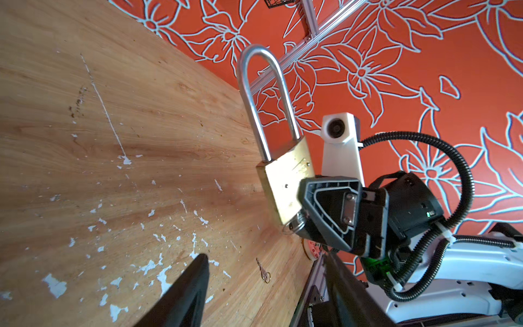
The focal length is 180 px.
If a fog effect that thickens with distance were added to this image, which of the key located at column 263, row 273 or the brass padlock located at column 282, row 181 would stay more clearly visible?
the brass padlock

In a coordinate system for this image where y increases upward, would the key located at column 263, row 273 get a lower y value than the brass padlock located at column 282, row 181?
yes

